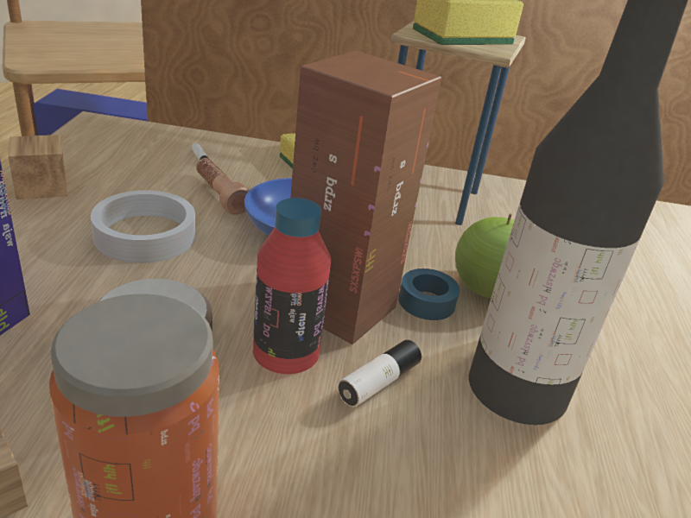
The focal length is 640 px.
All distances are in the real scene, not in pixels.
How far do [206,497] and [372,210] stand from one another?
0.217 meters

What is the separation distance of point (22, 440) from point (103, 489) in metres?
0.158

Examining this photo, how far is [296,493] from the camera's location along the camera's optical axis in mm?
388

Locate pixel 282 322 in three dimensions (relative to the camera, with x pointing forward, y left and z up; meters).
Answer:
(0.445, 0.044, -0.044)

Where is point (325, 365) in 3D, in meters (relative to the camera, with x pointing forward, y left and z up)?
(0.484, 0.015, -0.080)

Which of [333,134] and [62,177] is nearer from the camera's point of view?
[333,134]

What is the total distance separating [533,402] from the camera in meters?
0.446

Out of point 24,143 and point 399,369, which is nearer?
point 399,369

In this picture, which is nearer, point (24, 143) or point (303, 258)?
point (303, 258)

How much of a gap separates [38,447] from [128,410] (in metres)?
0.186

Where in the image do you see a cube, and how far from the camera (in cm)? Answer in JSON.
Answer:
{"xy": [37, 167], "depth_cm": 62.1}

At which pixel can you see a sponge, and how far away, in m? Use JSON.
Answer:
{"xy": [468, 21], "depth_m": 0.598}

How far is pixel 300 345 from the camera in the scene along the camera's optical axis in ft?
1.507

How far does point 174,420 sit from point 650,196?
11.13 inches

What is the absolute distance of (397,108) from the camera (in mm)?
409

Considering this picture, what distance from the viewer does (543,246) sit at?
15.34 inches

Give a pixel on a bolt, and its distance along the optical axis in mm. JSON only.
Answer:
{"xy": [224, 186], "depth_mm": 655}

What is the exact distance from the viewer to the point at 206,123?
1.078 metres

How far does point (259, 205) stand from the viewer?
0.647 meters

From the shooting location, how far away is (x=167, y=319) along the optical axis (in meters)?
0.284
